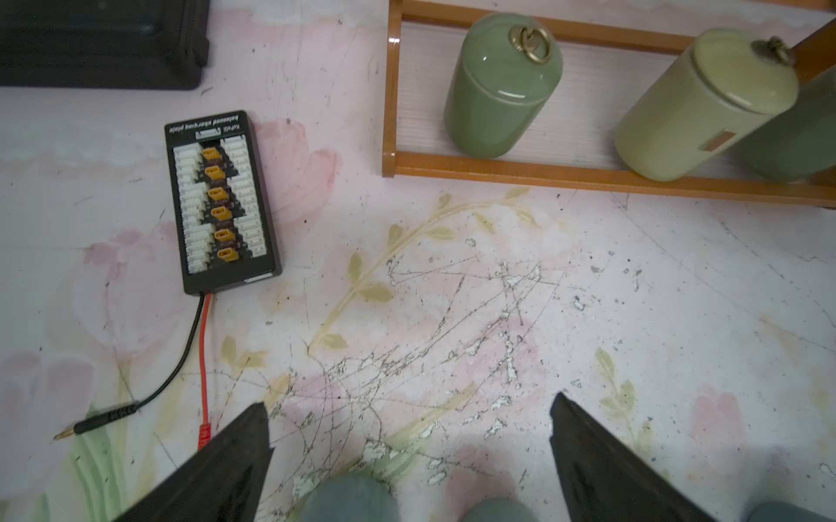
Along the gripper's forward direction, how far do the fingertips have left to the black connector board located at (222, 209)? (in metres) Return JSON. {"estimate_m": 0.162}
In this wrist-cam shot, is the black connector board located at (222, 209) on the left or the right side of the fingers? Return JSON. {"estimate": "left"}
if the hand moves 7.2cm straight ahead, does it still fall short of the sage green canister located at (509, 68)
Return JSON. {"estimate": true}
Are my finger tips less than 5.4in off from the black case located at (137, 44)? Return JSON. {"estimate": false}
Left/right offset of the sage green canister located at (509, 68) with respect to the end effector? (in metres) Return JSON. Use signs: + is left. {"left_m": -0.066}
